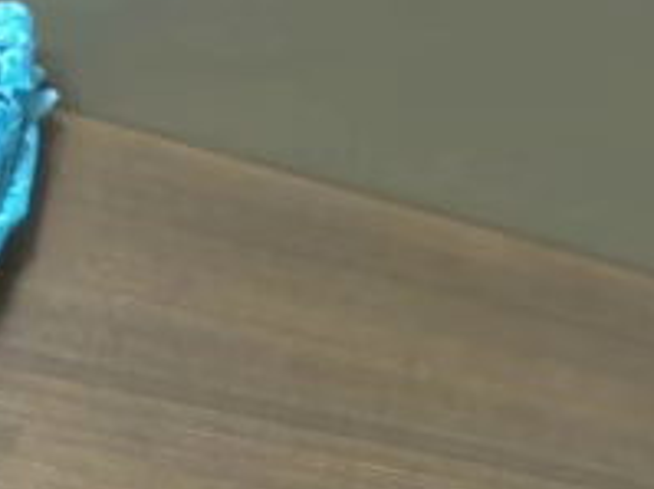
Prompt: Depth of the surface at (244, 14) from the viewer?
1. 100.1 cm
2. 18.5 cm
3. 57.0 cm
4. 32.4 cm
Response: 3

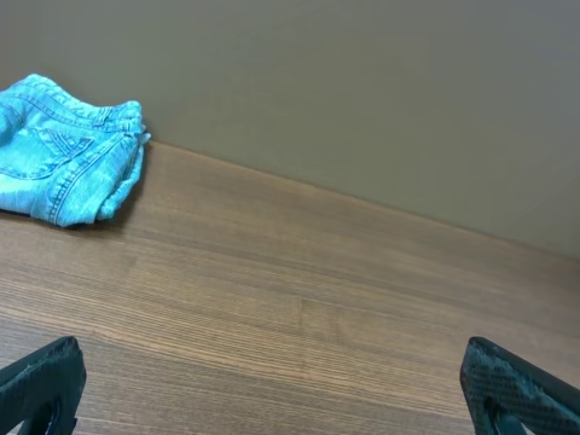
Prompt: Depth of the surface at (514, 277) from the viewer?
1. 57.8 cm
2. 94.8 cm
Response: 1

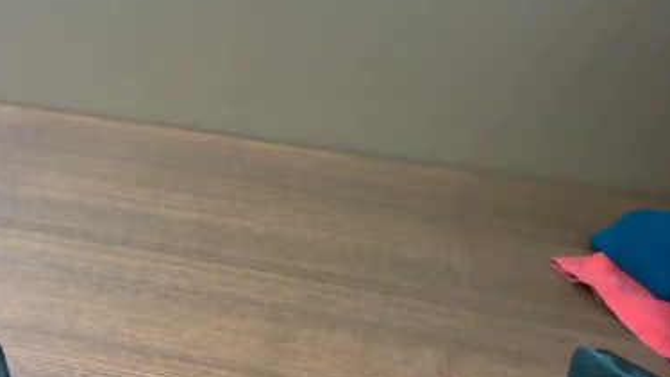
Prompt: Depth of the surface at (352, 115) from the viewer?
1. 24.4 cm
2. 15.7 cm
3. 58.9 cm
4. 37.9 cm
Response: 3

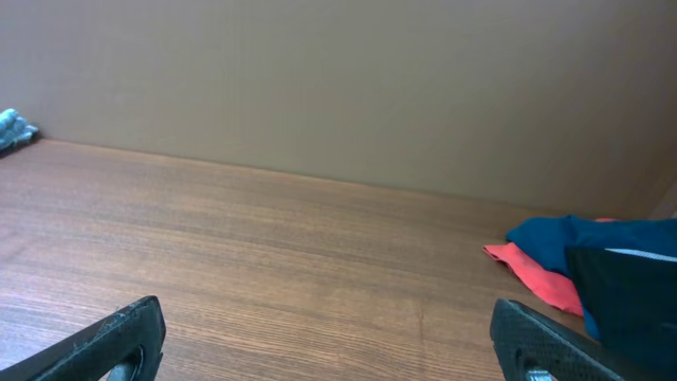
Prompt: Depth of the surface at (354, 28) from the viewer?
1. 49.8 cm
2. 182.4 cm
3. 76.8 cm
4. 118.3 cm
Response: 1

